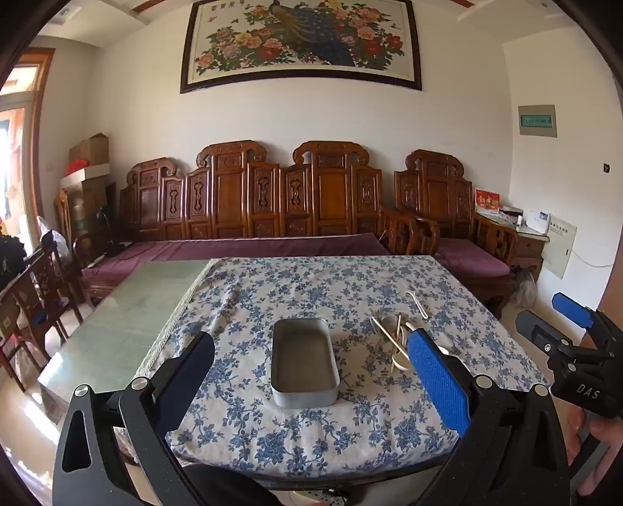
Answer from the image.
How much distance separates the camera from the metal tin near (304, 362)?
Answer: About 49 centimetres from the camera.
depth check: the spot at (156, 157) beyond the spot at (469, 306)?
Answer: Yes
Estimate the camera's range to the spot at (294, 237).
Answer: 155 centimetres from the camera.
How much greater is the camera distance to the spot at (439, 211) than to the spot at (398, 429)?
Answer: by 126 centimetres
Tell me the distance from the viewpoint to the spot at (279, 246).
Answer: That's 142 centimetres.
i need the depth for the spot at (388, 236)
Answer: About 141 centimetres.
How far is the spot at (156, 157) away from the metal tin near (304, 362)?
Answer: About 190 centimetres apart.
